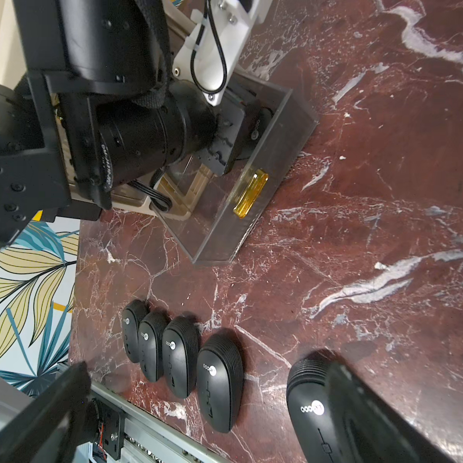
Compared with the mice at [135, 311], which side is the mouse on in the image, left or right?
right
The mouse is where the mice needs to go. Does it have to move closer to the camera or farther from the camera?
closer
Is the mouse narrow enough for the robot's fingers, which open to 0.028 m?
no
